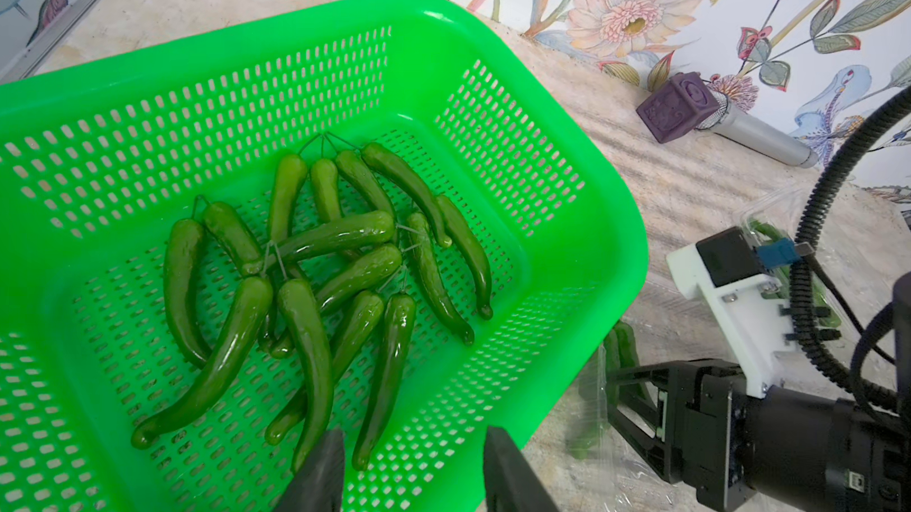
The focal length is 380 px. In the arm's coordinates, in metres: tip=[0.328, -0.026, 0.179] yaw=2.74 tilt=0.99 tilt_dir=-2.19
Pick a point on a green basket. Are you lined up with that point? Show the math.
Green basket: at (46, 175)
Going straight down, the gripper lands at: (335, 451)
Offset right in the picture ≈ -0.164 m
Offset up in the picture ≈ 0.118 m
Picture right, in the arm's axes = (cos(yaw), sin(yaw)) = (cos(2.74), sin(2.74)) = (-0.920, 0.391)
Picture up, in the arm's axes = (-sin(yaw), cos(yaw)) = (-0.391, -0.920)
Move = offset right · picture right + offset up · picture up = -0.164 · (-0.920, 0.391) + 0.118 · (-0.391, -0.920) = (0.105, -0.173) m
Target = tip + move = (0.328, -0.026) + (0.105, -0.173) = (0.433, -0.199) m
Length of the move = √(0.105² + (-0.173)²) = 0.202 m
Lined up (within 0.02 m)? 0.202 ≥ 0.02, so no
